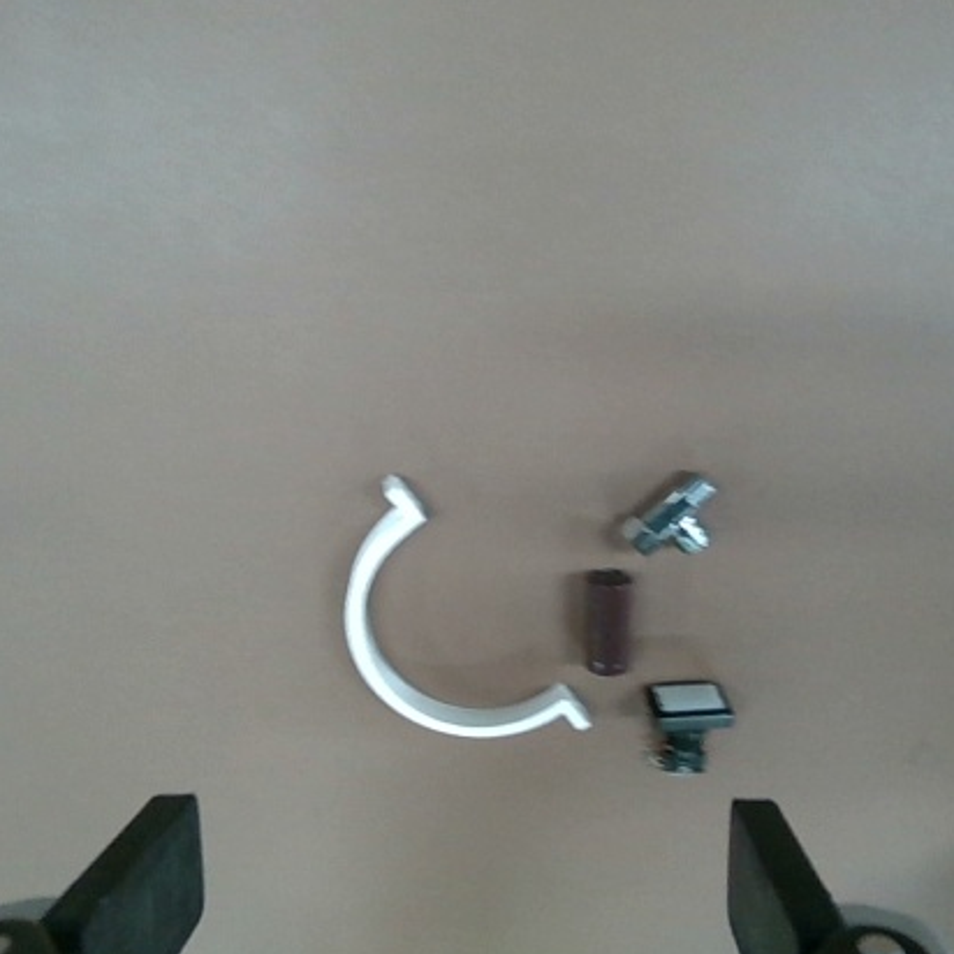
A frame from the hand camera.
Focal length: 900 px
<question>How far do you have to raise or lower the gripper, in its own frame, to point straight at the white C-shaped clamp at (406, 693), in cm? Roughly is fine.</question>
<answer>9 centimetres down</answer>
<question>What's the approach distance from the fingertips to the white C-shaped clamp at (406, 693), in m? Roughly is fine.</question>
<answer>0.40 metres</answer>
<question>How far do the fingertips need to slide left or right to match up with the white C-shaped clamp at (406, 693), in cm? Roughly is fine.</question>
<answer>6 centimetres to the left</answer>
